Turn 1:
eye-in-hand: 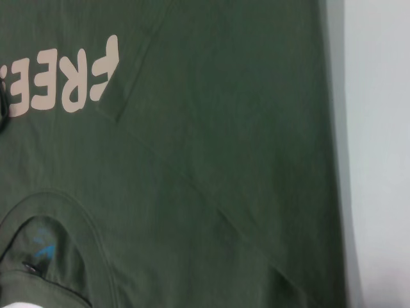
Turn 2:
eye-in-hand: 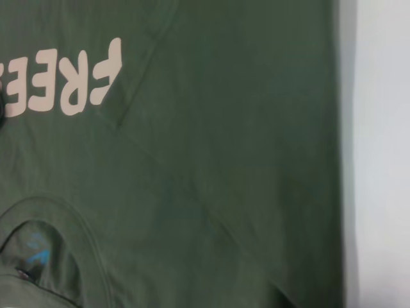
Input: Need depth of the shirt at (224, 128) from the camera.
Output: Roughly 9.2 inches
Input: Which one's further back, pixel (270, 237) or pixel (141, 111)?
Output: Pixel (141, 111)
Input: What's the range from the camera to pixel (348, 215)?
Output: Roughly 7.6 inches
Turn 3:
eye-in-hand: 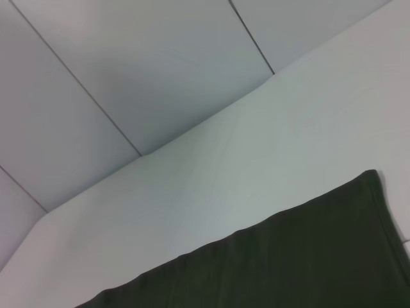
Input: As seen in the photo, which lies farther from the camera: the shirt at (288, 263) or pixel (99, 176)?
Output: Pixel (99, 176)
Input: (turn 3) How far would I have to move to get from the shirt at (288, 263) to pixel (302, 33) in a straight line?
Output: Roughly 22.1 inches
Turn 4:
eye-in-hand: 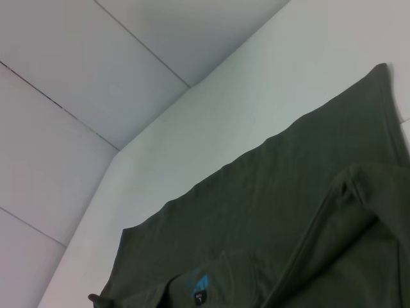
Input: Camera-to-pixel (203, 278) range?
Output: Roughly 17.5 inches
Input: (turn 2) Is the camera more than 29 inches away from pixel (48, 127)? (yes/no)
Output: No
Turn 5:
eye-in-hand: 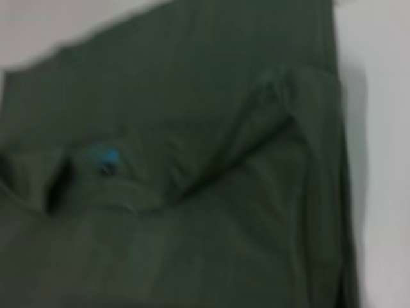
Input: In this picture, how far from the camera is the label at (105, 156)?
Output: Roughly 16.8 inches
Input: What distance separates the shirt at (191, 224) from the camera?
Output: Roughly 13.0 inches
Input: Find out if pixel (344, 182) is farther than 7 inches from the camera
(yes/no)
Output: Yes
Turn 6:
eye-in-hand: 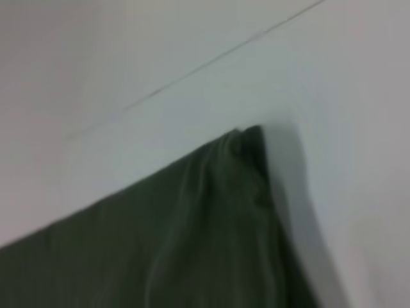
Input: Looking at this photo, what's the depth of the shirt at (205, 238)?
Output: Roughly 11.0 inches
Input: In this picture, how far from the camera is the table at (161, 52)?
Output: Roughly 15.8 inches
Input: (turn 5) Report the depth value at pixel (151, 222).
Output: Roughly 14.0 inches
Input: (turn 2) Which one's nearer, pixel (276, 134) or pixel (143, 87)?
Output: Pixel (276, 134)
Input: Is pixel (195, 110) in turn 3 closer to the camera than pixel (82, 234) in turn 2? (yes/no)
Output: No
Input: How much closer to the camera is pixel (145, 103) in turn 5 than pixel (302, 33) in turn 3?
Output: 14.6 inches
